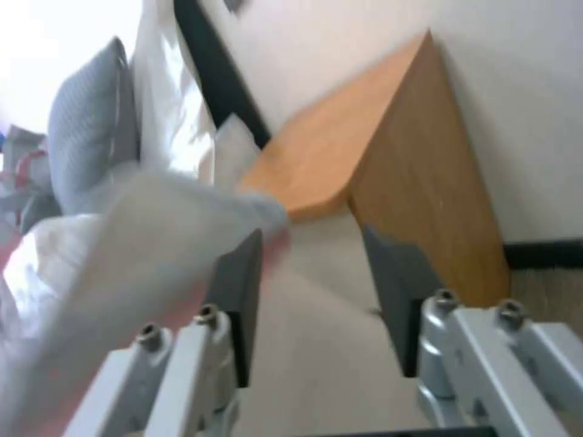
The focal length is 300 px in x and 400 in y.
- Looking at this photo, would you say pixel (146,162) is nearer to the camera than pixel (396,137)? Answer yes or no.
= No
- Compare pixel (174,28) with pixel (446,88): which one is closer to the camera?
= pixel (446,88)
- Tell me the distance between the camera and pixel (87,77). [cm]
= 66.7
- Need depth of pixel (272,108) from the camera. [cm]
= 80.2
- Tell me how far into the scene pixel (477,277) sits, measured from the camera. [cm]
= 52.9
